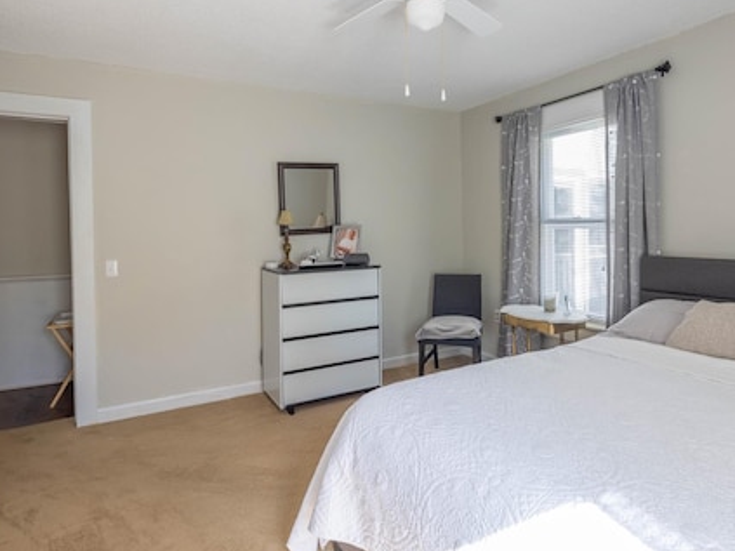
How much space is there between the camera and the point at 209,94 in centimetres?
349

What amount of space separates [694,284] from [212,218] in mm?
3157

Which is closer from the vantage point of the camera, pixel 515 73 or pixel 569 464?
pixel 569 464

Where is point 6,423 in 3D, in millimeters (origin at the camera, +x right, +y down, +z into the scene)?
(-2435, 982, 3510)

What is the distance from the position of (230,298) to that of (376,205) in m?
1.42

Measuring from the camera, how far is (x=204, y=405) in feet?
12.0

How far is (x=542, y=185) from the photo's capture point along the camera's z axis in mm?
3591

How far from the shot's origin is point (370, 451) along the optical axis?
160 centimetres

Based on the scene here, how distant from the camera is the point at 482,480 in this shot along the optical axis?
1225 mm

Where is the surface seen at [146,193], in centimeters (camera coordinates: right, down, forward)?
(-152, -58, 339)

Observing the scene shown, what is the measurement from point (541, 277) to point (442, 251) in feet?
3.56

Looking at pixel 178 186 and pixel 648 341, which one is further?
pixel 178 186

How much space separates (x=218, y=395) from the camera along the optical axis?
12.3 feet

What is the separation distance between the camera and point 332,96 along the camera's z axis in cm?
388

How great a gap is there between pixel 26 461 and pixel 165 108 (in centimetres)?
231

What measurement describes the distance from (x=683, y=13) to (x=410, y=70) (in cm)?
165

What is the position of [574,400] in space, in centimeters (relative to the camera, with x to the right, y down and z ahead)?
(74, 44, 168)

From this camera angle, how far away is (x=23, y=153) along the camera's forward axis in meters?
4.18

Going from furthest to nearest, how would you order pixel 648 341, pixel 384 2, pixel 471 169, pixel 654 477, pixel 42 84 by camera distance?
pixel 471 169, pixel 42 84, pixel 648 341, pixel 384 2, pixel 654 477

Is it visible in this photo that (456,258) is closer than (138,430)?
No

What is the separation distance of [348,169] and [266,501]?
256 cm

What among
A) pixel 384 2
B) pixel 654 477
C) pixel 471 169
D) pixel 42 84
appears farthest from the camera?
pixel 471 169

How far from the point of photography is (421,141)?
4.30 m
